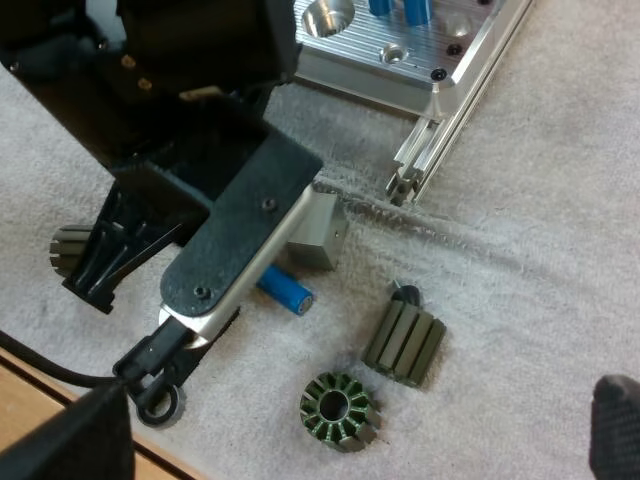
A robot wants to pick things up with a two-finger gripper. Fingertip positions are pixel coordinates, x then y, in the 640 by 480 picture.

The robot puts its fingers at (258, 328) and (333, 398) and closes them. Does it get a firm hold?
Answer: No

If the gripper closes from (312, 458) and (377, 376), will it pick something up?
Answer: Yes

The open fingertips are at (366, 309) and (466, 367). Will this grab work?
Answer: Yes

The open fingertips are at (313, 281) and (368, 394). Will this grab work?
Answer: No

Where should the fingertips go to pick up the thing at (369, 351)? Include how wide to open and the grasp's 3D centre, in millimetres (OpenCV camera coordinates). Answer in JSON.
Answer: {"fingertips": [[362, 329], [453, 369]], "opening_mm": 61, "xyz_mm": [49, 62, 380]}

